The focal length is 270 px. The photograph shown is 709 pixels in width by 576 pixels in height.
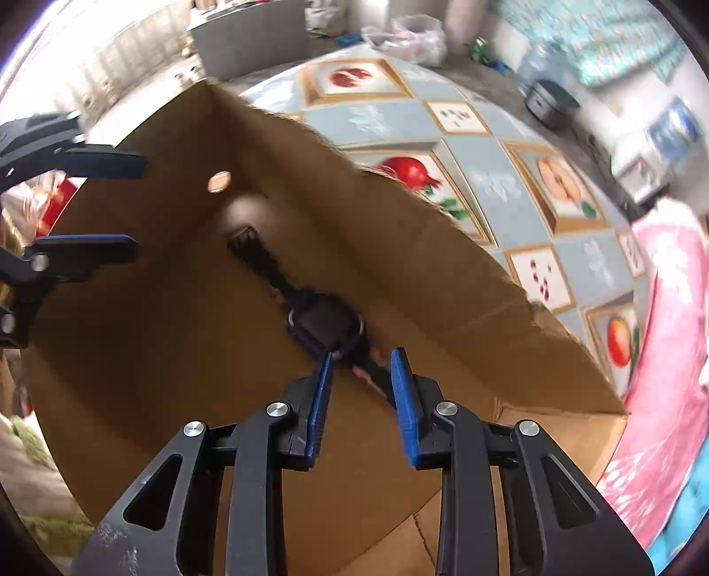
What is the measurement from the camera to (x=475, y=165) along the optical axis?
187 mm

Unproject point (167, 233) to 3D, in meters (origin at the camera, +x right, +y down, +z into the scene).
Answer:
(-0.134, -0.040, 0.150)

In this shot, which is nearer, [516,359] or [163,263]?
[516,359]

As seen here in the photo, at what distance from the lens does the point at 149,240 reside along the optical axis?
0.460 feet

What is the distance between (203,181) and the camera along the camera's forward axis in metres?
0.150

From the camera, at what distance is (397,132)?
0.192 metres

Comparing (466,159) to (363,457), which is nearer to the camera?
(363,457)

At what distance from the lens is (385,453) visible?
12.2cm

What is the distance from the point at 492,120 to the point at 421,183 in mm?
136

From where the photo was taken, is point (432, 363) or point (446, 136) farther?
point (446, 136)

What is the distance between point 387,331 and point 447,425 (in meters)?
0.082

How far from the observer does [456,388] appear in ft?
0.473

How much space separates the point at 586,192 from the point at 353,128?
241 millimetres

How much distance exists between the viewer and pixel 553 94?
2.585ft

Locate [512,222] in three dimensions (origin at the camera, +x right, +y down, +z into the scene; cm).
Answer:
(11.0, -5.1, 17.3)

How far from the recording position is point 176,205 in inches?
5.67

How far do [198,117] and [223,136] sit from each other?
24 millimetres
